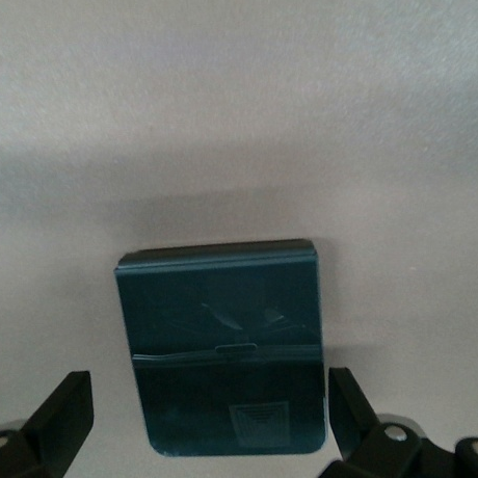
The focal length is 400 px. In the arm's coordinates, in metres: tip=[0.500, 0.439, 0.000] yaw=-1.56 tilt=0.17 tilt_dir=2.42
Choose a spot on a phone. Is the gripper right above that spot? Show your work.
Phone: at (224, 344)
Going straight down, the gripper lands at: (210, 376)
Offset right in the picture ≈ 0.008 m
Offset up in the picture ≈ 0.024 m
Picture right, in the arm's axes = (cos(yaw), sin(yaw)) = (cos(-1.56), sin(-1.56)) = (0.011, -1.000)
Picture up, in the arm's axes = (-sin(yaw), cos(yaw)) = (1.000, 0.011)
Move = offset right * picture right + offset up * picture up = 0.008 * (0.011, -1.000) + 0.024 * (1.000, 0.011) = (0.024, -0.008) m
New position = tip + move = (0.500, 0.439) + (0.024, -0.008) = (0.524, 0.431) m
Length of the move = sqrt(0.024^2 + (-0.008)^2) = 0.025 m
Lined up (within 0.02 m)? 0.025 >= 0.02, so no
